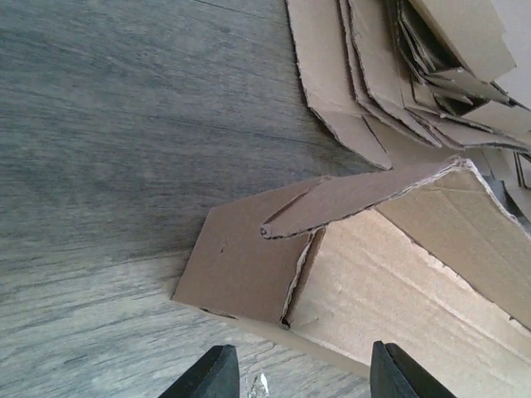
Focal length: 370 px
Determine the left-right offset of the paper box at [409, 256] from the fingertips. (Unit: cm) No need to be exact.

Right: 4 centimetres

